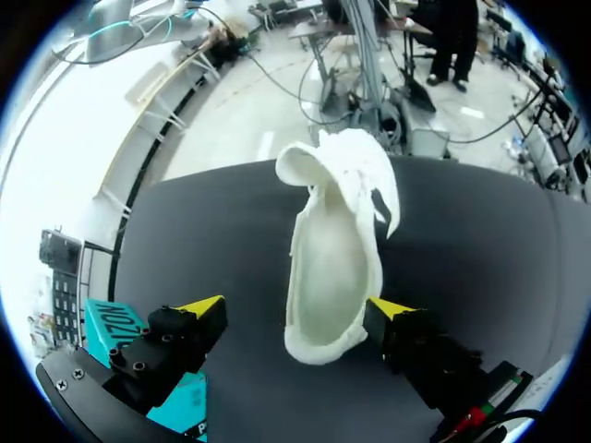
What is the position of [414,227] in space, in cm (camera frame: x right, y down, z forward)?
(15.7, 0.1, 22.7)

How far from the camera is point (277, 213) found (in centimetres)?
30.4

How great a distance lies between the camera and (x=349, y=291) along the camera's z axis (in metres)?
0.154

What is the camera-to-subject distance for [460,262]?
0.615 ft

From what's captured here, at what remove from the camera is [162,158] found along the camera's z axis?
2.214m

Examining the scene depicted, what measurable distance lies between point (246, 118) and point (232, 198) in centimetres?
179.1

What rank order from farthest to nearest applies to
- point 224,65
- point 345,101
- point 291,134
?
point 224,65 > point 291,134 > point 345,101

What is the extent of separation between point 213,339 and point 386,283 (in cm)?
20.6

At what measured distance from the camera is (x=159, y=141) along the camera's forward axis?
2.409m

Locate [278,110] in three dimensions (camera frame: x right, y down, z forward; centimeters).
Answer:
(-16.8, -109.6, 160.4)

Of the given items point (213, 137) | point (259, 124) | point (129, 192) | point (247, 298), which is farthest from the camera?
point (129, 192)

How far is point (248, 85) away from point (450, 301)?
2.843 m

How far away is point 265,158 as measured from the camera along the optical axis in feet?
4.681

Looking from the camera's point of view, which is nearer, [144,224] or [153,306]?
[153,306]

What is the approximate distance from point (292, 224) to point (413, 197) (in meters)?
0.183

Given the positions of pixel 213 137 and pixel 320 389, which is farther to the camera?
pixel 213 137

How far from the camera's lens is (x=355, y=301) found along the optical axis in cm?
14.8

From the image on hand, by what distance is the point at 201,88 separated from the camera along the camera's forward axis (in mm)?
2756

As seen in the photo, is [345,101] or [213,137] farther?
[213,137]

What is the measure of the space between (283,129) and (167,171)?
1601 millimetres

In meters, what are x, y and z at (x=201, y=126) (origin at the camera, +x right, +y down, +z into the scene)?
(-1.209, -1.275, 2.054)

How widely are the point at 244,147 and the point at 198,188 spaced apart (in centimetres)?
134.3

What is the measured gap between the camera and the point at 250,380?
0.228 meters
